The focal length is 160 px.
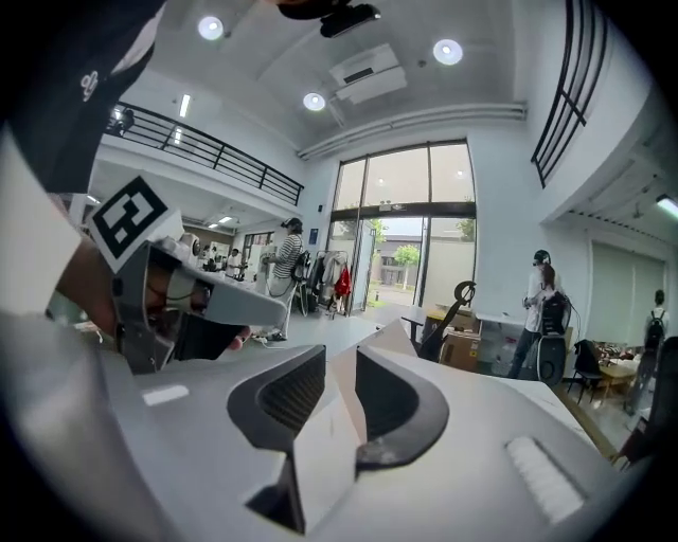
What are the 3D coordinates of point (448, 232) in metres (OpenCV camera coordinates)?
(2.018, -0.681, 2.650)

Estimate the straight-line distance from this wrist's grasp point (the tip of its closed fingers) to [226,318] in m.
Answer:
0.093

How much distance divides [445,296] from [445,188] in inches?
83.40

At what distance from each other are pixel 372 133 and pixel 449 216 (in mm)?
2684

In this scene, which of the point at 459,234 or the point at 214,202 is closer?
the point at 459,234

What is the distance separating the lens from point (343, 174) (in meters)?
4.194

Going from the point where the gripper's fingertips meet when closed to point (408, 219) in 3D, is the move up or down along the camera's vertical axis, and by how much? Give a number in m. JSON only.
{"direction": "up", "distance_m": 1.111}

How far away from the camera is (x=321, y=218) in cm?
397.9

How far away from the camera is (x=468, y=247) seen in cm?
240.4

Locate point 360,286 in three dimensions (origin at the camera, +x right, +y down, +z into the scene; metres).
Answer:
(0.457, 0.429, 3.774)

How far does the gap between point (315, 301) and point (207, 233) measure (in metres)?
6.206

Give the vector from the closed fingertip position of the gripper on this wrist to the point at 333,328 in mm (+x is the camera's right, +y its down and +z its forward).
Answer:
(-139, 994, 2560)

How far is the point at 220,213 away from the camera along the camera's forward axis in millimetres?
4286

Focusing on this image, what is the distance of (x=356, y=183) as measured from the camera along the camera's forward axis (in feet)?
12.803

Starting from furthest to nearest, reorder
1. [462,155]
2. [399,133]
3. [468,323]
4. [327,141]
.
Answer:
1. [327,141]
2. [399,133]
3. [462,155]
4. [468,323]

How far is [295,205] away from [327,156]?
178.8 cm

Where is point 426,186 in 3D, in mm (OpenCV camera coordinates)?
(1768, -1705, 2896)

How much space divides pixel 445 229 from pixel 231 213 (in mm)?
5776

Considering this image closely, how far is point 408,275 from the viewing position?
3.200 meters

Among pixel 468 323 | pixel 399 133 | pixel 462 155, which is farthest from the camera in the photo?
pixel 399 133

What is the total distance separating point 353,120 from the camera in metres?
3.435

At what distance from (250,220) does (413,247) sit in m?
5.341

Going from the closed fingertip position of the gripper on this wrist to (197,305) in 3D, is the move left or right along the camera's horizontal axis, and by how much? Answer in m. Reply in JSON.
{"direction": "left", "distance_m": 0.116}

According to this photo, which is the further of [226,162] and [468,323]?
[226,162]

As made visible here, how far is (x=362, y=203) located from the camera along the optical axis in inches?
146.81

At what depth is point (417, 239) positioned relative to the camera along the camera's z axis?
3099 mm

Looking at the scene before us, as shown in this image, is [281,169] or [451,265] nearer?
[451,265]
